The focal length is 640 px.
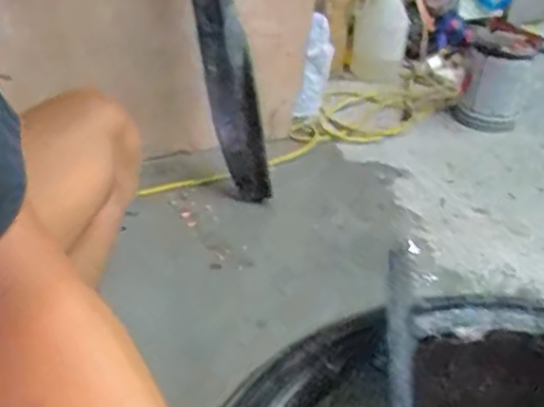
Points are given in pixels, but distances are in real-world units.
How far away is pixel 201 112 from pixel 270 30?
0.251 meters

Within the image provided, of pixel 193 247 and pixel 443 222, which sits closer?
pixel 193 247

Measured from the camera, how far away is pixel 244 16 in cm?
134.2

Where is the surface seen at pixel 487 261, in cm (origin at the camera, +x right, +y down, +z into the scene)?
(41.5, 11.3, 121.0)

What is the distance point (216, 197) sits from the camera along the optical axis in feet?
4.153

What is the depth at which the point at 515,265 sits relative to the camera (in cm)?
119.4

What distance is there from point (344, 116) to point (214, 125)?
49.3 centimetres

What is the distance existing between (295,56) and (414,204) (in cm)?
42.4

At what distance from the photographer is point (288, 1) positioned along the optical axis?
4.358 ft

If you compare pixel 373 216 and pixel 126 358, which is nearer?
pixel 126 358

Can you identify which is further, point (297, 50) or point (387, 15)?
point (387, 15)

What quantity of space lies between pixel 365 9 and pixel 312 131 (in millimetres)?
457

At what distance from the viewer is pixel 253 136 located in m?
1.239

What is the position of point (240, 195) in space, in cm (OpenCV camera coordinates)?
(-6.3, -1.6, 127.5)

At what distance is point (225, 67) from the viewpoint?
1.212 meters

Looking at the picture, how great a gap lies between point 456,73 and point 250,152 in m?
0.817

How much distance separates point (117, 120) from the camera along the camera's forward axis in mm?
622

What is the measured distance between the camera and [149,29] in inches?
48.35

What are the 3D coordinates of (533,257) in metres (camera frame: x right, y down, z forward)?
(0.491, 0.101, 1.179)

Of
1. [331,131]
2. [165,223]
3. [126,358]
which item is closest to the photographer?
[126,358]

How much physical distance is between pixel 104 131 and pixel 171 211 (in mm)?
598

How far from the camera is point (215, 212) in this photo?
4.069ft

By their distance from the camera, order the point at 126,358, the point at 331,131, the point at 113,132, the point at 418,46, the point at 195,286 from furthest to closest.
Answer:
the point at 418,46, the point at 331,131, the point at 195,286, the point at 113,132, the point at 126,358
